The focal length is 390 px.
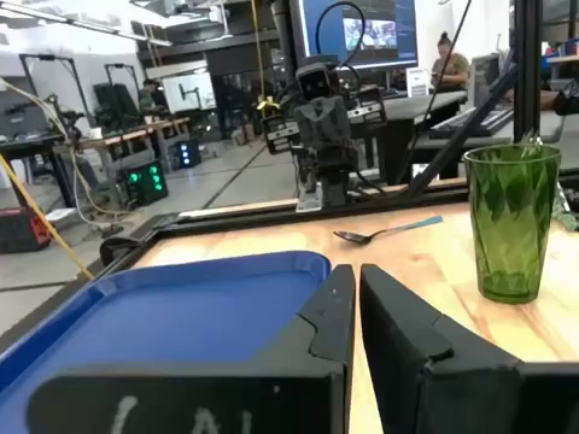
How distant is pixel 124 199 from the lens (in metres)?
4.76

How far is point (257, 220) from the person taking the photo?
786 millimetres

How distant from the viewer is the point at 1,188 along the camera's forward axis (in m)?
5.50

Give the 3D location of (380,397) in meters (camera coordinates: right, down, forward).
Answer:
(0.020, 0.040, 0.084)

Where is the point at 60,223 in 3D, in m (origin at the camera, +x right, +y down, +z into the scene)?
(-2.415, 0.073, 4.336)

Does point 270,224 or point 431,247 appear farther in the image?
point 270,224

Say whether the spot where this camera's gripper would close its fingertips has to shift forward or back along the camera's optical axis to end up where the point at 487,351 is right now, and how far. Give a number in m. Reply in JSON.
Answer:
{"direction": "back", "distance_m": 0.049}

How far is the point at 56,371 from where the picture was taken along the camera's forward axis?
1.431 ft

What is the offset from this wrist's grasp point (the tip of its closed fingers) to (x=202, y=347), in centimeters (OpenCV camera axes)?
(-11.3, 12.1, 32.0)

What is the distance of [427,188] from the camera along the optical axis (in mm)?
801

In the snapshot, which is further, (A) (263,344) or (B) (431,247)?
(B) (431,247)

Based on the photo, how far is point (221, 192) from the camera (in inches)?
179.02

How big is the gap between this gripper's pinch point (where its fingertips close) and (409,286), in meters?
0.39

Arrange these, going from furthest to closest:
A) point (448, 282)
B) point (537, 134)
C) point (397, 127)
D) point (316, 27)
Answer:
point (397, 127)
point (316, 27)
point (537, 134)
point (448, 282)

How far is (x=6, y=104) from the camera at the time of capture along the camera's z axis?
4.31 m

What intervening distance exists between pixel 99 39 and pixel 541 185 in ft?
20.71

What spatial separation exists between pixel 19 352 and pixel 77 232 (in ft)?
13.69

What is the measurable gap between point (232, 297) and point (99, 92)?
527.4 cm

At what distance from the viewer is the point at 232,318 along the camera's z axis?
1.562ft

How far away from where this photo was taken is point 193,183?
526.8cm

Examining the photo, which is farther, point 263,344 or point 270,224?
point 270,224

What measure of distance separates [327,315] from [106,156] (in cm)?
490.5

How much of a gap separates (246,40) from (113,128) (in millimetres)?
2378

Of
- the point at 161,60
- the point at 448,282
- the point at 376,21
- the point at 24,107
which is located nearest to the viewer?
the point at 448,282

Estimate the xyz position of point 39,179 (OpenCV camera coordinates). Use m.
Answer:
(-2.966, -0.450, 4.882)

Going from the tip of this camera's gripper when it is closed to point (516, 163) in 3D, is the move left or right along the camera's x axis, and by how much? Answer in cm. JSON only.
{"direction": "right", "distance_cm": 18.7}

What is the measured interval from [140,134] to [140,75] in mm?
1393
